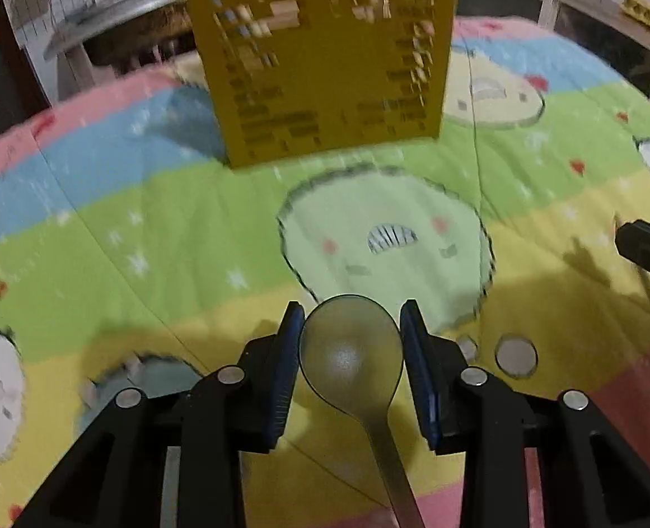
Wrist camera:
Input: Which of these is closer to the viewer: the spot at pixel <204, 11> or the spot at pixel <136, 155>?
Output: the spot at pixel <204, 11>
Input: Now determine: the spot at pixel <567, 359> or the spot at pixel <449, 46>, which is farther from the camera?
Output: the spot at pixel <449, 46>
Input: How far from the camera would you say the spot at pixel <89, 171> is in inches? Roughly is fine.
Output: approximately 9in
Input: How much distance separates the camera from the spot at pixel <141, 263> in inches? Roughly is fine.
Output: approximately 7in
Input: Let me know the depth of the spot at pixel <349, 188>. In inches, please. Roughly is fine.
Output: approximately 8in
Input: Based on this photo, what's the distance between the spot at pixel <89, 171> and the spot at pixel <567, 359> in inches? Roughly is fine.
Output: approximately 14in
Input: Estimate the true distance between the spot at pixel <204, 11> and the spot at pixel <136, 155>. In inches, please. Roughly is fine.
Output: approximately 6in
